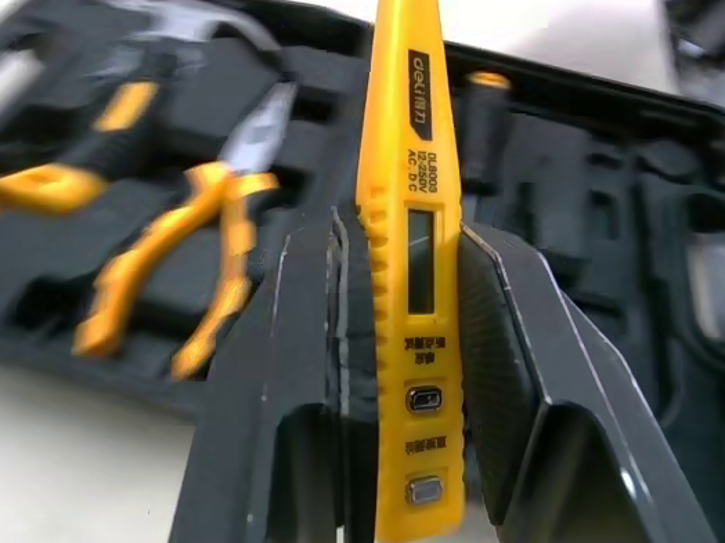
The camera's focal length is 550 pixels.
I'm trying to figure out how much farther back the point at (169, 97) is than the point at (26, 308). Any idea?
5.4 cm.

How far is the point at (96, 15) from me, looking through this camera?
28.0 cm.

Looking at this photo, what's the depth of the point at (143, 368)?
18.9 cm.

Which is the far one, the point at (347, 355) or the point at (123, 202)?
The point at (123, 202).

depth from camera for the point at (576, 149)
26.4 cm.

Distance from the point at (169, 97) to the point at (26, 308)?
11.1 cm.

